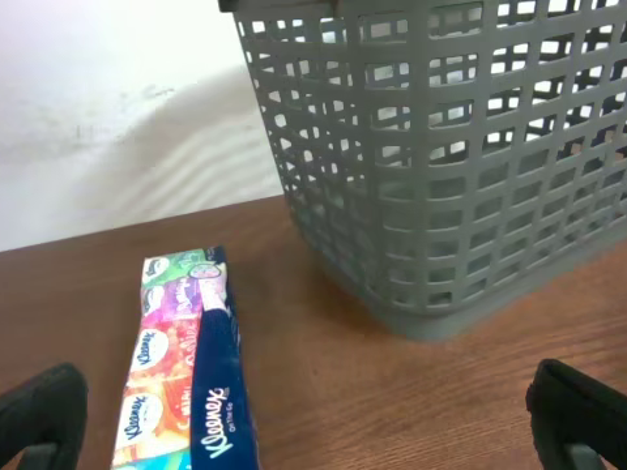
Left/right offset of the basket @ [483, 123] with respect to the end effector?
A. right 0.09 metres
B. left 0.09 metres
A
Compared with the jaws, is the tissue box @ [184, 430] on the left or the right?
A. left
B. right
A
How much farther forward along the gripper's pointing direction is the basket @ [483, 123] than the fingertips?
A. 0.34 metres
B. 1.51 metres
C. 0.72 metres
D. 0.16 metres
D
How much does the wrist need to advance for the fingertips to be even with the tissue box @ [184, 430]?
A. 0.09 metres
B. 0.17 metres
A
